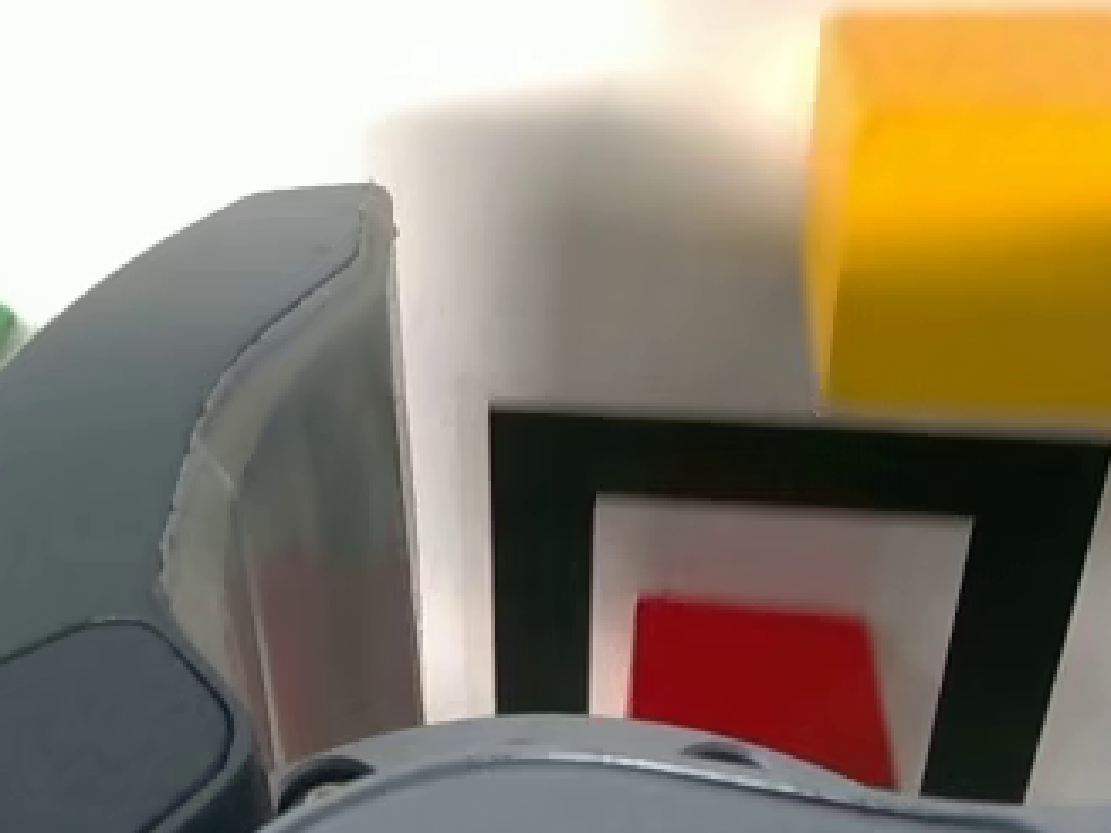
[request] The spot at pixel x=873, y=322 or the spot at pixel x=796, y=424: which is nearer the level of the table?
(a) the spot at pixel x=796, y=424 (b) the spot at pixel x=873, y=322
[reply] (a) the spot at pixel x=796, y=424
